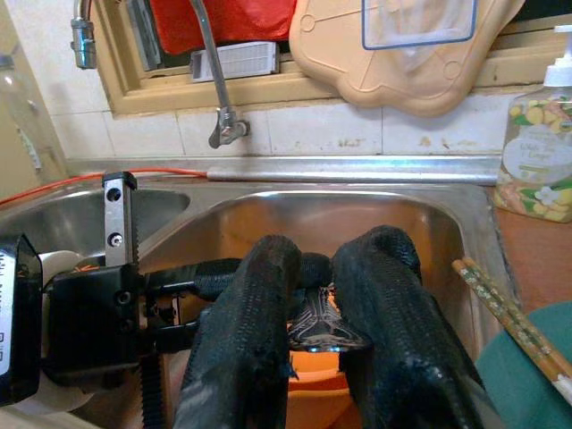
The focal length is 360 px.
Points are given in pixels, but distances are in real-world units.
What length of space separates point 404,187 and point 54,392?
0.439 metres

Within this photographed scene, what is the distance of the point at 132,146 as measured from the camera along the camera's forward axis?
29.33 inches

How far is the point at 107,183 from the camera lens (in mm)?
163

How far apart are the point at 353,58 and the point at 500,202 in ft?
0.883

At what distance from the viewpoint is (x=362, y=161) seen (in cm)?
54.6

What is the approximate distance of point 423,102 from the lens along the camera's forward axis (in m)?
0.478

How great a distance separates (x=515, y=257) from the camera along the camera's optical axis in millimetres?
325

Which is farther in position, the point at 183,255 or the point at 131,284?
the point at 183,255

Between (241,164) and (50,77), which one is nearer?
(241,164)

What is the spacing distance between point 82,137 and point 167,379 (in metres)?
0.782

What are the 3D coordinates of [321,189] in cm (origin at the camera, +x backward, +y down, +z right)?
(-51.8, -3.1, 5.2)

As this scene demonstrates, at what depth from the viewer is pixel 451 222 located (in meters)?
0.399

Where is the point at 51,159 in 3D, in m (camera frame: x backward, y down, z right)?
(-0.811, -0.119, -0.531)

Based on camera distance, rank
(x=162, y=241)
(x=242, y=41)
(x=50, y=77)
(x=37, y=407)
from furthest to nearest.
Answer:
(x=50, y=77) → (x=242, y=41) → (x=162, y=241) → (x=37, y=407)

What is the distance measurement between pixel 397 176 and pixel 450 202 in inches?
3.78

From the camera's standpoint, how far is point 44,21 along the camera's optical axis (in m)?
0.710

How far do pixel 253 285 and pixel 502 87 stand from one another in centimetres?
51.2

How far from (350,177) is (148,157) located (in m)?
0.435

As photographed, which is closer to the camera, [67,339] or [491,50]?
[67,339]

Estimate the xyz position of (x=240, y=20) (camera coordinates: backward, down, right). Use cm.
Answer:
(-58.7, -31.6, -7.3)

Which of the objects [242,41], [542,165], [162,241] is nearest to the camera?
[542,165]

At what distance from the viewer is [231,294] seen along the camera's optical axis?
2.77 inches

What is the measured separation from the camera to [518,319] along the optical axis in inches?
7.91
